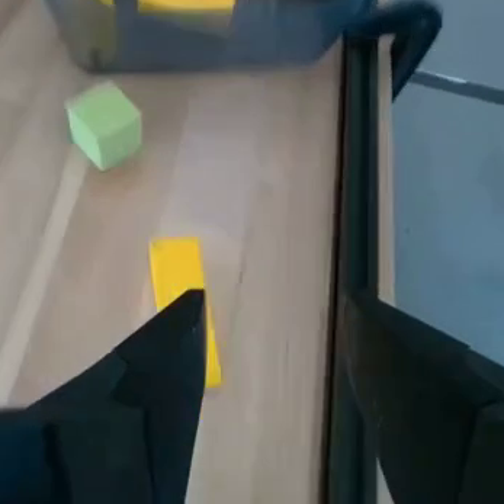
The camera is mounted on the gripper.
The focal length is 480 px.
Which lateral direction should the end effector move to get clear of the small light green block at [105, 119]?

Right

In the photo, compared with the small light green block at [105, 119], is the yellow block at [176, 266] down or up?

Down

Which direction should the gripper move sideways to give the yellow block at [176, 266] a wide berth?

Right

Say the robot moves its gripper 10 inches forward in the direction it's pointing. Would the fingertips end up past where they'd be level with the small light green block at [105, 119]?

Yes

